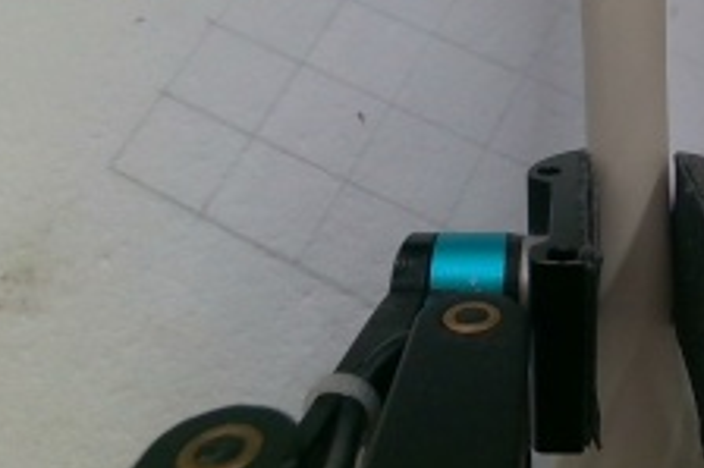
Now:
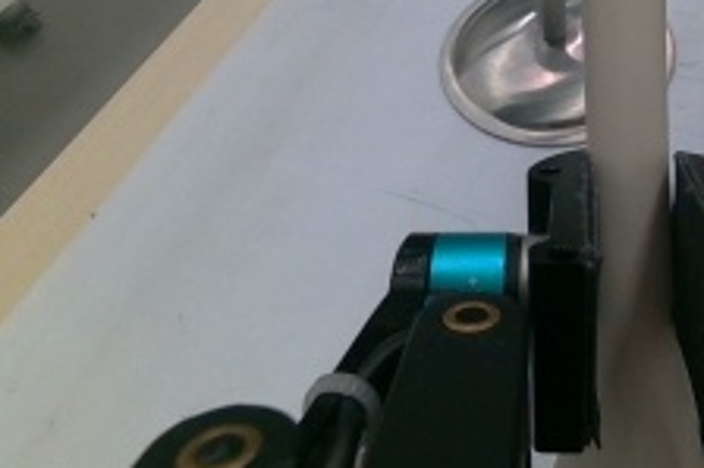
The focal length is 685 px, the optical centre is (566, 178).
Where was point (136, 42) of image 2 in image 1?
out of view
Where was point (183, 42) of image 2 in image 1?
out of view
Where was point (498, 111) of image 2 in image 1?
out of view
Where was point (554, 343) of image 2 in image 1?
on the gripper
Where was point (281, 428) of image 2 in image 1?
on the gripper
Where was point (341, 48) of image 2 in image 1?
out of view
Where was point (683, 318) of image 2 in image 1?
on the gripper
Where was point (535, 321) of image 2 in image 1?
on the gripper
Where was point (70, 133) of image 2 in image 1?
out of view
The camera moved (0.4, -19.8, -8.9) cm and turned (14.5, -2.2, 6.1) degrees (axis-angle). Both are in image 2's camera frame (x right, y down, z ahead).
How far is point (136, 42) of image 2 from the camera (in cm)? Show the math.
Match in image 1: out of view, so can't triangulate
Estimated depth ≈ 140.2 cm
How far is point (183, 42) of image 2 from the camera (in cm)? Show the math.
Match in image 1: out of view, so can't triangulate
Estimated depth ≈ 48.5 cm
